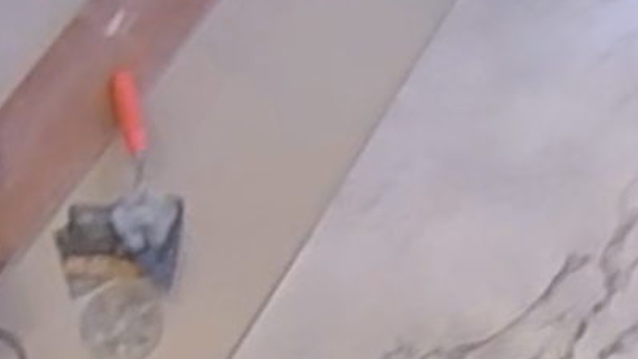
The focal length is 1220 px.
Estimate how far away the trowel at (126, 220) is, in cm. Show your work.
Edges: (120, 70), (120, 278)
Actual size ≈ 27.7 cm
Apparent size = 278 - 70 = 208 px
Distance = focal length * actual size / apparent size = 1220 * 27.7 / 208 = 162.5 cm
